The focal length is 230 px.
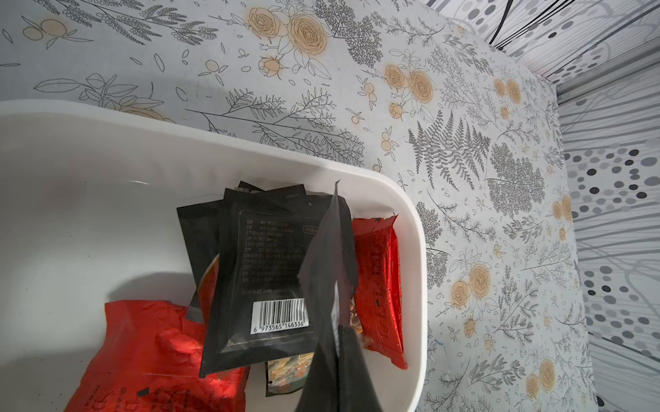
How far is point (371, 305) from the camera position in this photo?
17.9 cm

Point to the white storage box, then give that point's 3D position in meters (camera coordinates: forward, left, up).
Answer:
(410, 214), at (0.171, -0.056, -0.005)

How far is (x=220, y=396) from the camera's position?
0.132m

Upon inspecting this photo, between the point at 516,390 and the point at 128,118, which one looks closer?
the point at 128,118

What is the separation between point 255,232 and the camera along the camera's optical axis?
0.435 ft

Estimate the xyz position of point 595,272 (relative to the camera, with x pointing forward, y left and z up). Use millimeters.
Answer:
(436, -494, -114)

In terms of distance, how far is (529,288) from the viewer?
33.5 cm

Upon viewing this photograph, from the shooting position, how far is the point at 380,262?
171mm

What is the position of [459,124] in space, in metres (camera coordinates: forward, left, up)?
(0.312, -0.169, 0.104)

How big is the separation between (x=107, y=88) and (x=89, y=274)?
11.4 centimetres

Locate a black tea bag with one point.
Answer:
(332, 256)

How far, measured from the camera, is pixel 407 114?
0.272 m

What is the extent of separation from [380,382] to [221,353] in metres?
0.120

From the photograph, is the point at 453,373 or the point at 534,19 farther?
the point at 534,19

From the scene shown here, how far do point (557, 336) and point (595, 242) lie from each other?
218 mm

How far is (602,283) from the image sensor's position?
0.428 metres

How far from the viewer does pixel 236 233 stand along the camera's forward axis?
0.129 meters

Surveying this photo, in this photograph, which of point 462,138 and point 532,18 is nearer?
point 462,138

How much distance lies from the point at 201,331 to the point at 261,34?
225mm
